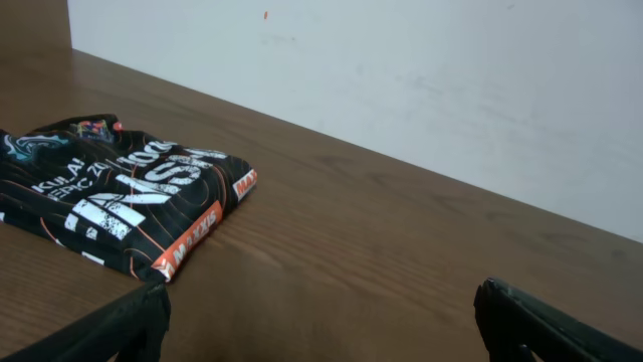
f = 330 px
> From where this photo was taken, how far away is point (23, 124)? Roughly is fine.
39 cm
> Measure the straight-line distance from point (34, 63) to point (453, 240). Roughly is fine.
71 cm
> I want to know how far point (501, 57) is from the camera. Roughly is fine.
51 cm
> how far behind point (453, 240), depth-wise, is point (610, 233)? Roughly is fine.
18 cm
> Between point (501, 57) and point (610, 233), what's the distance? Roughly is fine.
42 cm
